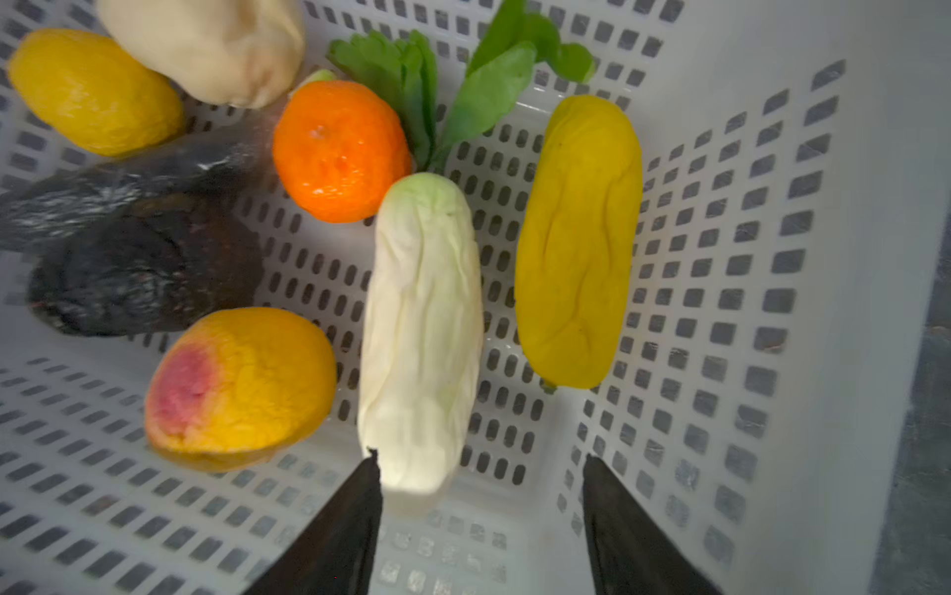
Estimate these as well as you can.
If this picture were rotated 180 degrees, would the lemon at [93, 92] end up to the left or right of the white radish at [421, 334]?
[a] left
[b] right
[b] right
If the white radish at [421, 334] were stacked directly on top of the lemon at [93, 92], which way would the white radish at [421, 334] have to shift sideways in the image: right or left?
[a] right
[b] left
[b] left
